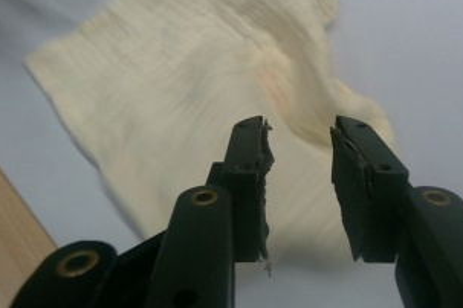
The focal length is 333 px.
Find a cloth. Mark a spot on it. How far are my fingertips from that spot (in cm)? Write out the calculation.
Where the fingertips would meet: at (297, 143), depth: about 11.2 cm
Cloth: at (200, 57), depth: about 26.9 cm
Ahead = object depth - fingertip depth = 26.9 - 11.2 = 15.7 cm
Right of the fingertips: about -6.6 cm
Down from the fingertips: about -6.1 cm
Distance = sqrt(ahead^2 + right^2 + down^2) = sqrt(15.7^2 + (-6.6)^2 + (-6.1)^2) = 18.1 cm
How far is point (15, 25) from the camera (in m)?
0.285
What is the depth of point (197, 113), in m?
0.242
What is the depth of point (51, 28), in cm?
28.5
